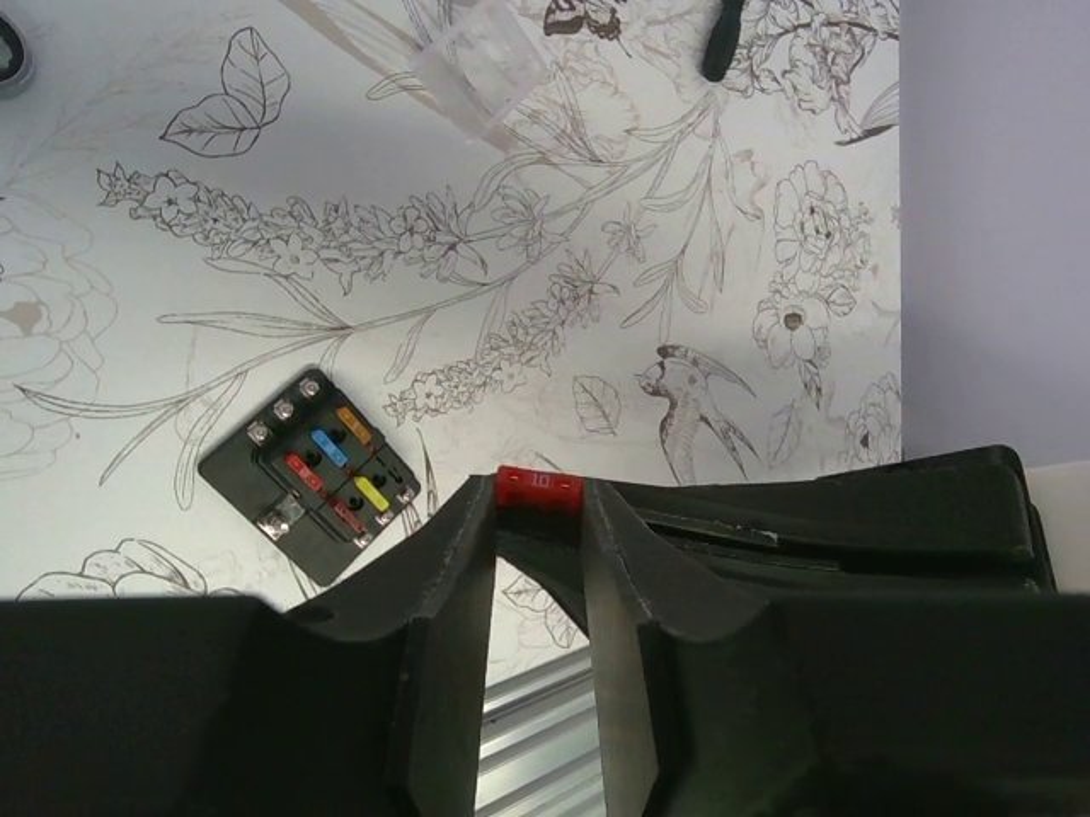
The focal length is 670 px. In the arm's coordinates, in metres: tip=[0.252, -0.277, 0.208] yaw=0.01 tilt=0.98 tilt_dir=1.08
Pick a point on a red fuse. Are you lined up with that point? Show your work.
Red fuse: pixel (520, 485)
Spot straight below the gripper: (516, 490)
Error right in the picture: about -0.001 m
Error up in the picture: about 0.001 m
Picture right, in the arm's axes = (cos(yaw), sin(yaw)) = (cos(0.01), sin(0.01)) = (1.000, 0.010)
Picture up, in the arm's axes = (-sin(yaw), cos(yaw)) = (-0.010, 1.000)
Move = error right * picture right + error up * picture up = -0.001 * (1.000, 0.010) + 0.001 * (-0.010, 1.000) = (-0.001, 0.001) m
New position = tip + move = (0.252, -0.277) + (-0.001, 0.001) = (0.251, -0.276) m
Distance to move = sqrt((-0.001)^2 + 0.001^2) = 0.001 m
Lined up (within 0.02 m)? 0.001 < 0.02, so yes
